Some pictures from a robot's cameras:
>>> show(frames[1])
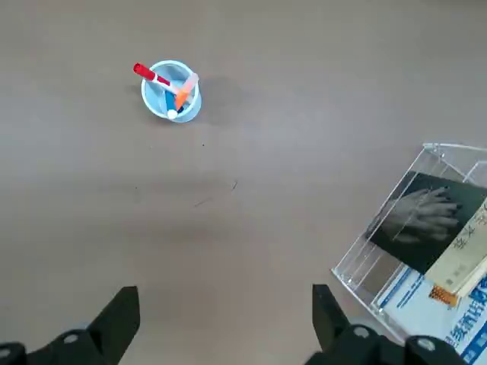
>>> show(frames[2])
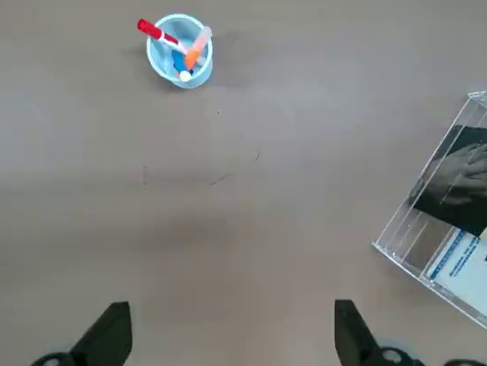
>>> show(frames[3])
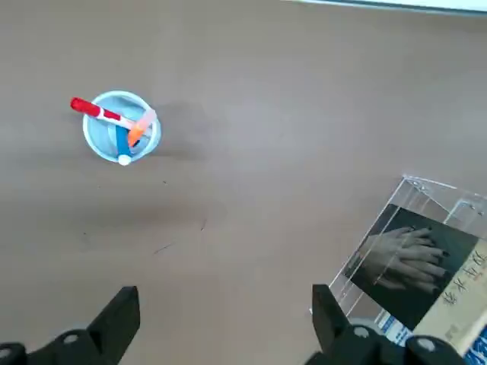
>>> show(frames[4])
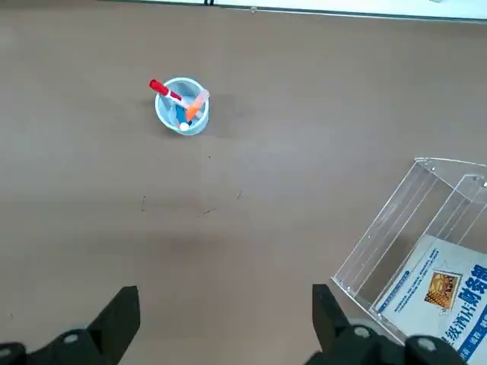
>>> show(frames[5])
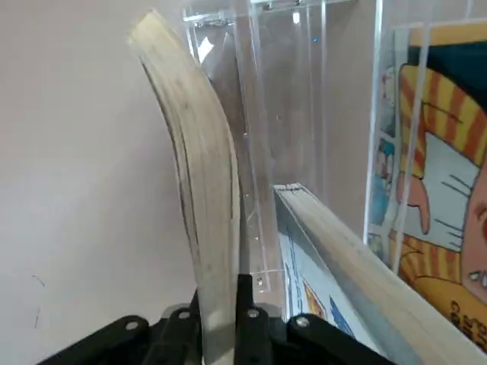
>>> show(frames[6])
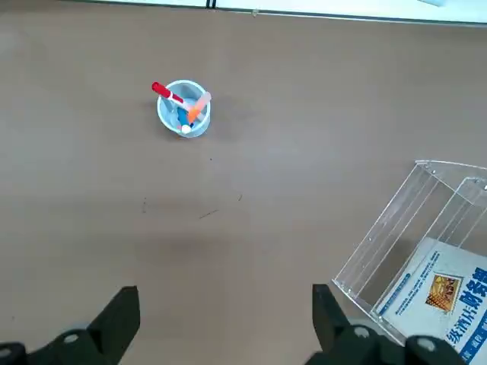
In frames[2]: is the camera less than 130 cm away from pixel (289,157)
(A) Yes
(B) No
A
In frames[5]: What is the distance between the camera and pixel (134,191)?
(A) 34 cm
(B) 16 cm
A
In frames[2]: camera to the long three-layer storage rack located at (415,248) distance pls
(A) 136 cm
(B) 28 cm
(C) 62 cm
C
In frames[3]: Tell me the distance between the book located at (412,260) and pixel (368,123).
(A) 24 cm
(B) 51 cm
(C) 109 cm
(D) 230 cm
A
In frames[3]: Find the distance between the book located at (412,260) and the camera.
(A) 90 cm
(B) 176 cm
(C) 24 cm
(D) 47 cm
D
